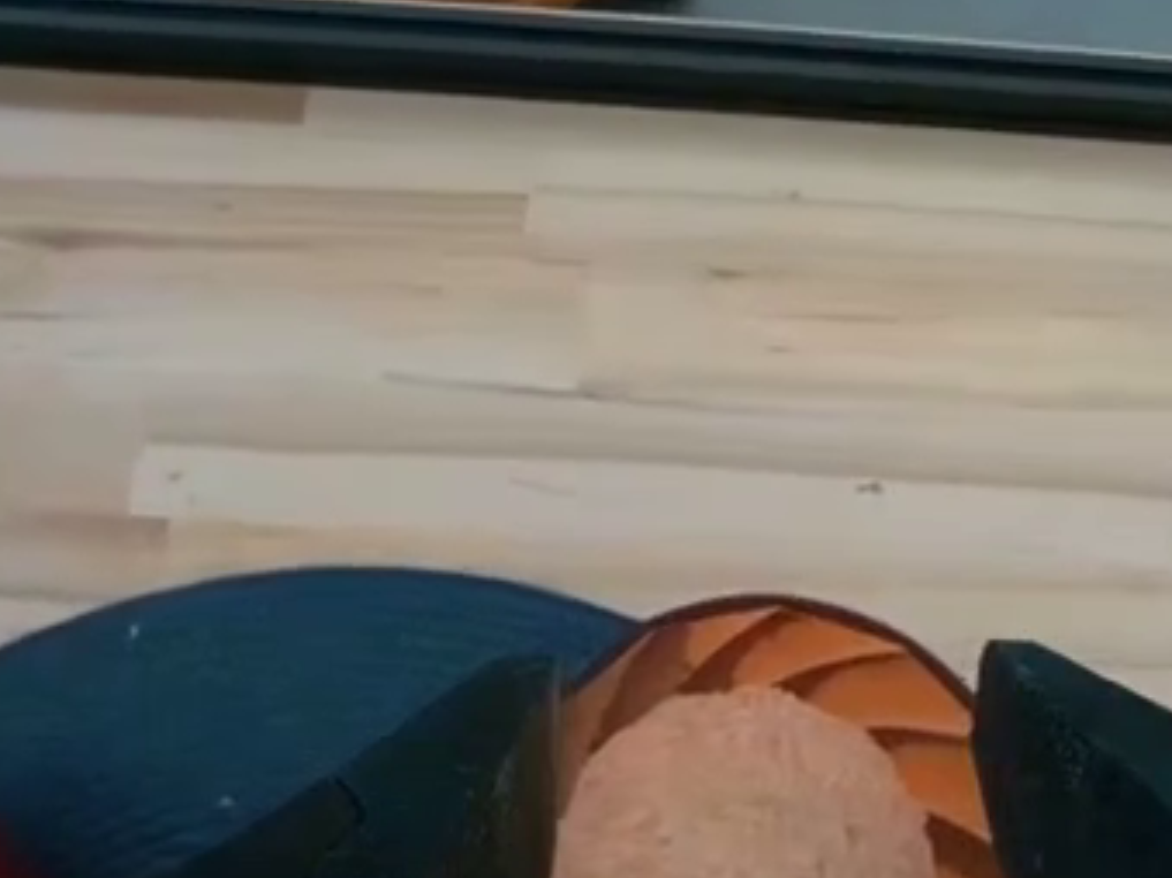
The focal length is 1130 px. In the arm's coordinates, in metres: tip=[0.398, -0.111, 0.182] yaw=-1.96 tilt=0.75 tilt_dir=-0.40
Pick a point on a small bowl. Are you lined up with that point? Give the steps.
Small bowl: at (734, 644)
Spot straight below the gripper: (729, 808)
Offset right in the picture: about 0.000 m
Offset up in the picture: about 0.026 m
Picture right, in the arm's axes = (cos(yaw), sin(yaw)) = (cos(-1.96), sin(-1.96)) = (-0.379, -0.925)
Picture up, in the arm's axes = (-sin(yaw), cos(yaw)) = (0.925, -0.379)
Move = offset right * picture right + offset up * picture up = 0.000 * (-0.379, -0.925) + 0.026 * (0.925, -0.379) = (0.024, -0.010) m
Target = tip + move = (0.398, -0.111) + (0.024, -0.010) = (0.422, -0.121) m
Length of the move = sqrt(0.024^2 + (-0.010)^2) = 0.026 m
Lined up (within 0.02 m)? 0.026 >= 0.02, so no
